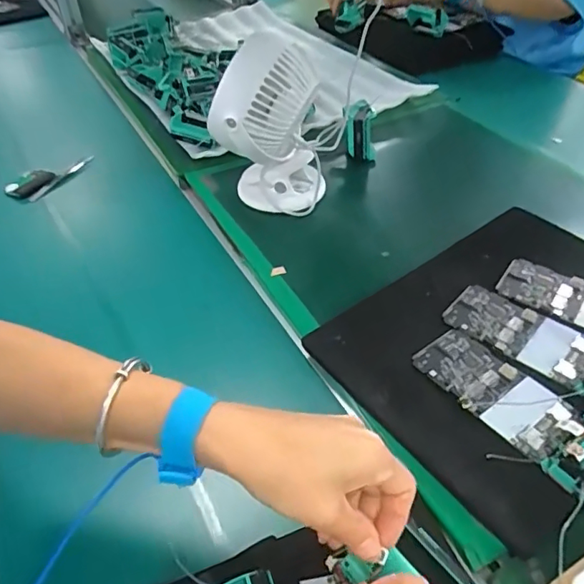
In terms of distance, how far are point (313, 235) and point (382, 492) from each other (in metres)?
0.383

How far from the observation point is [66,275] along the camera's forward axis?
183.9cm

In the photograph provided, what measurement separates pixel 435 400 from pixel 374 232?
28.2 cm

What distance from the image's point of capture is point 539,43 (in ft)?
3.522

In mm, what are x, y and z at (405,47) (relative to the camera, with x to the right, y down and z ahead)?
(232, -499, 1048)

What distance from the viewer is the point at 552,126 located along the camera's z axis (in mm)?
1030

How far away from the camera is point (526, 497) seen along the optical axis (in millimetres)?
392

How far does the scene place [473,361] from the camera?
0.477m

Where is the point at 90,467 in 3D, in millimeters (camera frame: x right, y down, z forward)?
(-167, 146, 430)

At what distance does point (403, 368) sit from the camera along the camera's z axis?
474mm

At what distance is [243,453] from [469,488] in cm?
20.3

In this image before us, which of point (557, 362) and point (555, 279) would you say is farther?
point (555, 279)

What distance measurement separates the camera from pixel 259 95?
578 mm

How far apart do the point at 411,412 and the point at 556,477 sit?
0.114 m

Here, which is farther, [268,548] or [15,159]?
[15,159]

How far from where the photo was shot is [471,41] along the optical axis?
1.042 meters

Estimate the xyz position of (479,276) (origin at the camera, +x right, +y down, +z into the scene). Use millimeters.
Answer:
(200, -17, 557)

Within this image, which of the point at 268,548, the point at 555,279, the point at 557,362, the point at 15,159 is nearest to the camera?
the point at 268,548

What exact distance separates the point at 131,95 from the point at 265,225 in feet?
1.536

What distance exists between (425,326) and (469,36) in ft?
2.601

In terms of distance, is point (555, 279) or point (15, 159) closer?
point (555, 279)

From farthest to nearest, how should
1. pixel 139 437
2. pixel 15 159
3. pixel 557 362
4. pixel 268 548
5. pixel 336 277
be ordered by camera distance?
pixel 15 159 > pixel 336 277 > pixel 557 362 > pixel 268 548 > pixel 139 437

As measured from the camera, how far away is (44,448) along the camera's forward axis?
426 millimetres
